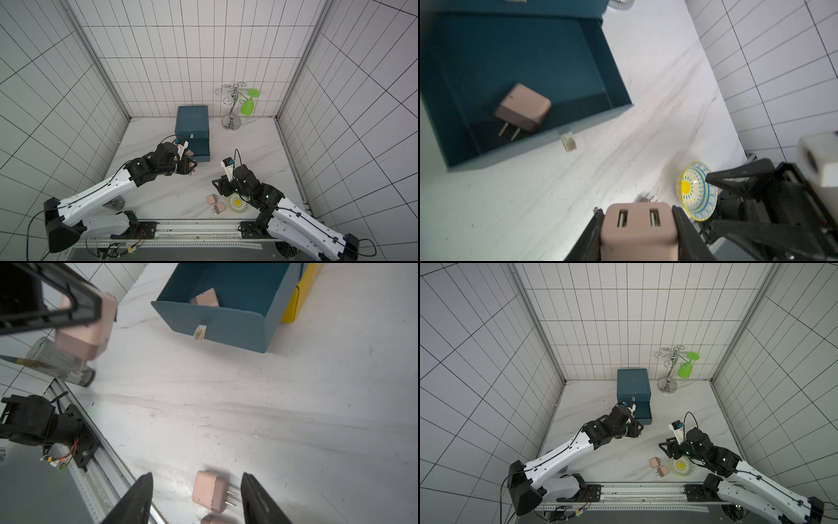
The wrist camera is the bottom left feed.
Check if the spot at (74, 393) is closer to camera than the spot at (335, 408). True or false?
false
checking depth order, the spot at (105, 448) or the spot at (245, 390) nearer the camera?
spot at (245, 390)
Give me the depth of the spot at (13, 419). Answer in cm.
26.6
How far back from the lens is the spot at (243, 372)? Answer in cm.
30.5
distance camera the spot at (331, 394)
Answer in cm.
24.6
